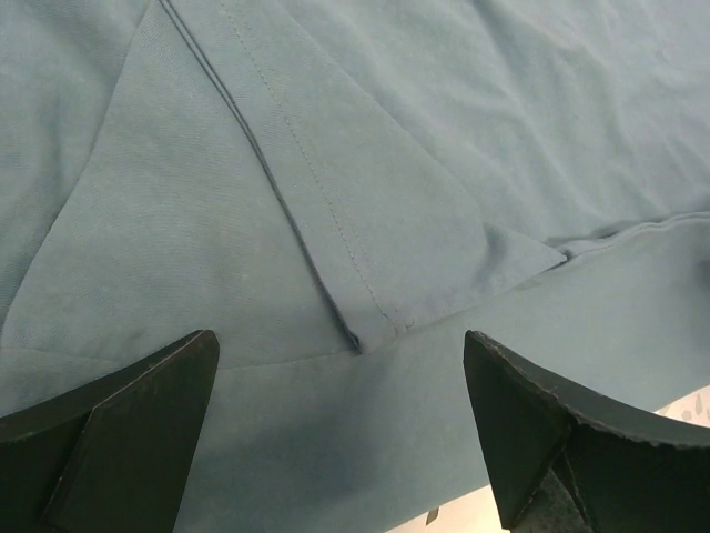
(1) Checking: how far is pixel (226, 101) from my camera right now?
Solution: 173 millimetres
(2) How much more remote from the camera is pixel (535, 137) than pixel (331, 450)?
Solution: 95 millimetres
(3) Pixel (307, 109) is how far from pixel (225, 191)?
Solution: 55 millimetres
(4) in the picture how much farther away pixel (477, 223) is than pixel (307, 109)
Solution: 34 millimetres
